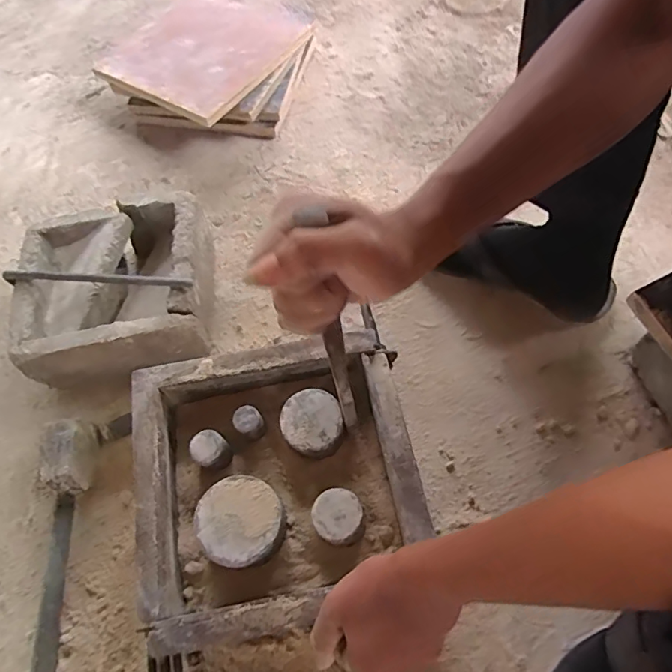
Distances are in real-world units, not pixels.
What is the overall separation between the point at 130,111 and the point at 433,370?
0.619 m

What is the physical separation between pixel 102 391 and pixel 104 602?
0.764 ft

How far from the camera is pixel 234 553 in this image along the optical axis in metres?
0.420

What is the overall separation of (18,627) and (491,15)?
111.0 centimetres

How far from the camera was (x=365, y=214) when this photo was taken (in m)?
0.284

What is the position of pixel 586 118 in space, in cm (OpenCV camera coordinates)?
(16.3, -14.1, 33.1)

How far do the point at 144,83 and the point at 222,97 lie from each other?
0.127 m

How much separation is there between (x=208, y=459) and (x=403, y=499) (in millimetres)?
177

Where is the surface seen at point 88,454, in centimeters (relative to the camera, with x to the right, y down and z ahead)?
(-26.7, 12.7, 54.6)

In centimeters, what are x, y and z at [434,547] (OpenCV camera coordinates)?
(6.8, 14.5, 34.4)

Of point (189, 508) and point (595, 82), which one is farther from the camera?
point (189, 508)

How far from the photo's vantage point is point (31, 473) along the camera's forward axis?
1.901 feet

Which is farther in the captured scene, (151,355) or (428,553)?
(151,355)

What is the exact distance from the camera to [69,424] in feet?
1.785

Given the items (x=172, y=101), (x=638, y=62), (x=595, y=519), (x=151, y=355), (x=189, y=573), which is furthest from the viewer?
(x=172, y=101)

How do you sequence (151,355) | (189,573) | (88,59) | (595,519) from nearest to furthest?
1. (595,519)
2. (189,573)
3. (151,355)
4. (88,59)

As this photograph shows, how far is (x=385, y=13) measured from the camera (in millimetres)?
927

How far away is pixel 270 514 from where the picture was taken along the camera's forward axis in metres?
0.436

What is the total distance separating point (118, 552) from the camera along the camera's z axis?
536 mm

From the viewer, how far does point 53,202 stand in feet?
2.455

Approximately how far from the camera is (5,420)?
0.603m

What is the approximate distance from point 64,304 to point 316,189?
385 millimetres
